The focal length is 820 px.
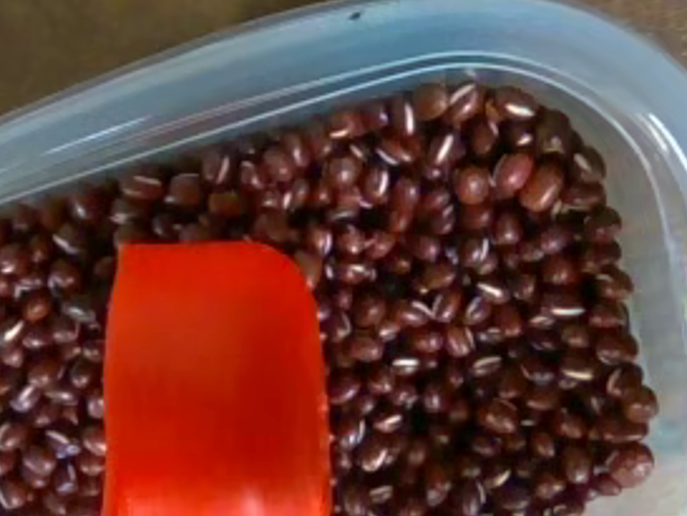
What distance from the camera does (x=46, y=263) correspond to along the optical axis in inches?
5.87

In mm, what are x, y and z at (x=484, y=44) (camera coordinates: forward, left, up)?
(111, -18, 27)

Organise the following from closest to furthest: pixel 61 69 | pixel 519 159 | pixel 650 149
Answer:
pixel 650 149 → pixel 519 159 → pixel 61 69

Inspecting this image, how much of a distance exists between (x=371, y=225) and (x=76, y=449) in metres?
0.073

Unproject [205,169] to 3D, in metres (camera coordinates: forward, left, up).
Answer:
(0.150, 0.026, 0.016)

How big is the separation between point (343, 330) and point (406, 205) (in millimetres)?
26

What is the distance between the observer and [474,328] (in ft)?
0.513

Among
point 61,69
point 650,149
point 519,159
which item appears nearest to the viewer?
point 650,149

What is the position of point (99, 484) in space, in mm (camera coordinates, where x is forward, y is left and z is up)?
(159, 50, -46)

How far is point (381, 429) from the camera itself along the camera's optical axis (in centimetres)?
16.0

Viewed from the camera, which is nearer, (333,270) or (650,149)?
(650,149)

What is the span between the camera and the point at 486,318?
15.5 cm

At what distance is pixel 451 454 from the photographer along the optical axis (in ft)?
0.541

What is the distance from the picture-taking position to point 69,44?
0.189 metres

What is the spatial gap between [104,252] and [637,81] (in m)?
0.094

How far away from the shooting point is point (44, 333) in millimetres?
151

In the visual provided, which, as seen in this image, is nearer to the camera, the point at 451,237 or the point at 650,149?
the point at 650,149

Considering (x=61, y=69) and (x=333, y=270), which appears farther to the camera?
(x=61, y=69)

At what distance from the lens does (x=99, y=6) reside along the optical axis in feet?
0.612

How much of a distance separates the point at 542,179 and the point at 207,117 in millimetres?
58

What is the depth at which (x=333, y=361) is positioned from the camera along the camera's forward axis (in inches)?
6.18

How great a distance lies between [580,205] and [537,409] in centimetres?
4.1

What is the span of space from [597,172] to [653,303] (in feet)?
0.088
